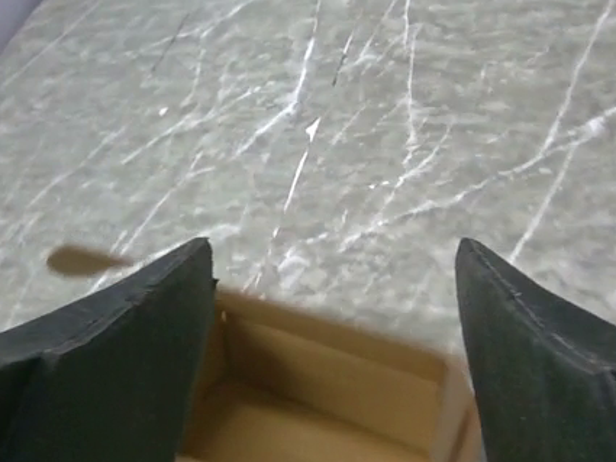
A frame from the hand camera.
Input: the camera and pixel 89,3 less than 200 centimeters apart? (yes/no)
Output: yes
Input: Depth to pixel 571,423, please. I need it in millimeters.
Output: 68 millimeters from the camera.
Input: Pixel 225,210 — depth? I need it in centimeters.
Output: I'd estimate 49.2 centimeters.
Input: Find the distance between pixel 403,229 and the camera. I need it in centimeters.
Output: 42.3 centimeters or so.
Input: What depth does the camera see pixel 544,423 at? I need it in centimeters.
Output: Around 7.9 centimeters.
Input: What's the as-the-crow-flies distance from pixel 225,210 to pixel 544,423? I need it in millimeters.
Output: I'd say 428 millimeters.
